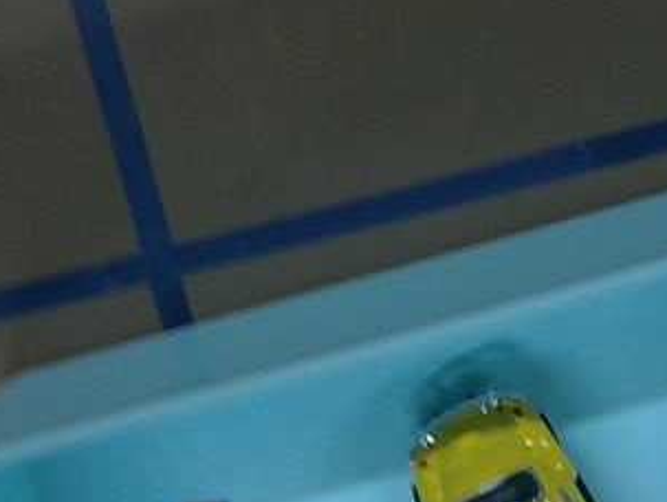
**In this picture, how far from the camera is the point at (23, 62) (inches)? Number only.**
13.9

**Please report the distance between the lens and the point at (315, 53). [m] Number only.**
0.349

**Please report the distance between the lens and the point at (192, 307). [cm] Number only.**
36.5

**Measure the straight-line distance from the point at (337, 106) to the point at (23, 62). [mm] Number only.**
107

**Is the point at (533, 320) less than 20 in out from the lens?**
yes

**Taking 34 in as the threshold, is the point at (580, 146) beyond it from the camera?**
no

